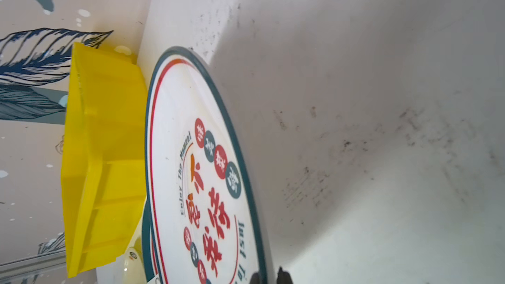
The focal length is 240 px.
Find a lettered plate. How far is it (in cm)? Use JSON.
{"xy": [207, 236], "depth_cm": 15.7}
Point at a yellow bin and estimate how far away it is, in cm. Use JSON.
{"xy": [103, 177], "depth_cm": 30.5}
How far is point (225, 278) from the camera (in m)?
0.141
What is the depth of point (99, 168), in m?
0.287
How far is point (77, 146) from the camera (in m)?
0.526
